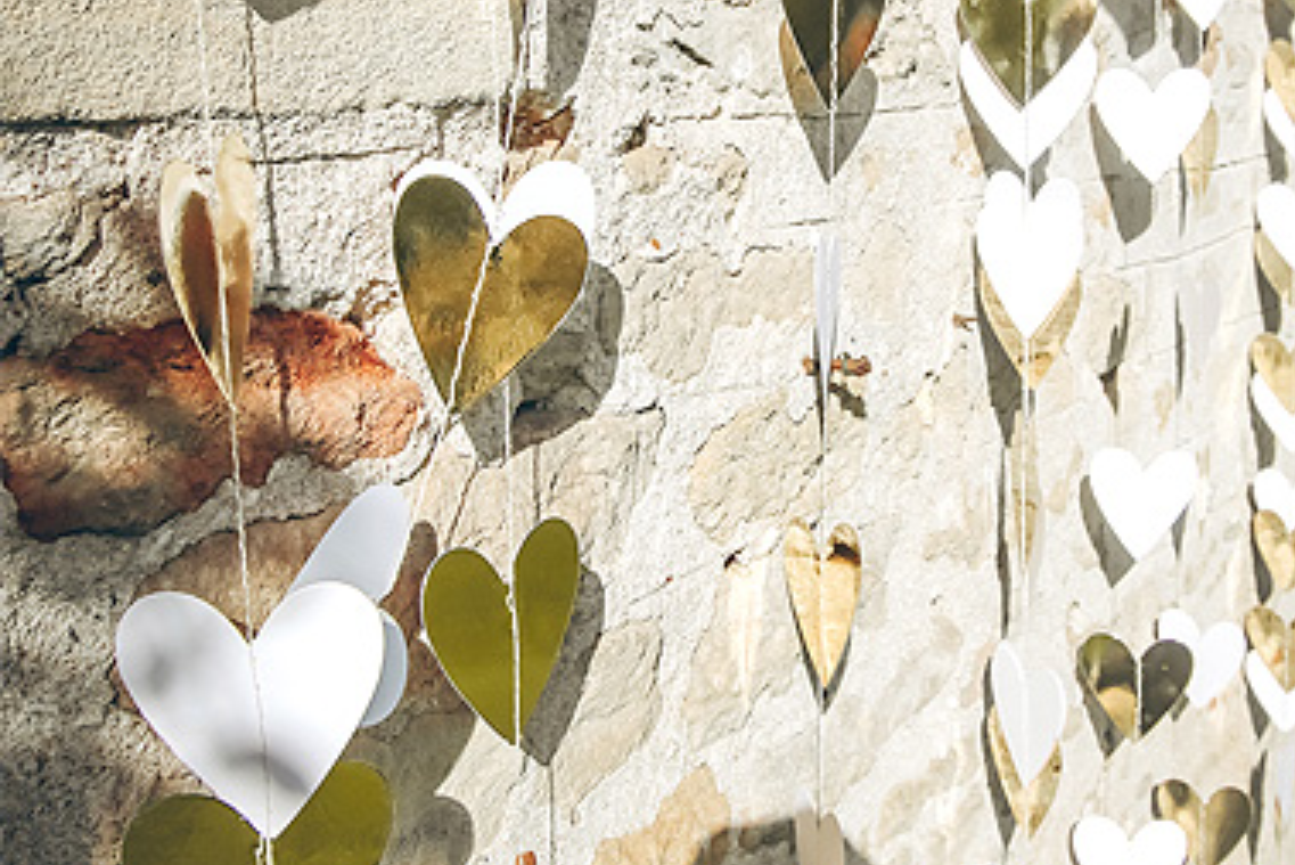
How long do you think the gold paper heart near (213, 258) is?
1) 0.20 m 2) 0.12 m 3) 0.08 m 4) 0.33 m
-> 3)
Find the depth of the gold paper heart near (213, 258).
1) 0.54 m 2) 0.33 m
-> 1)
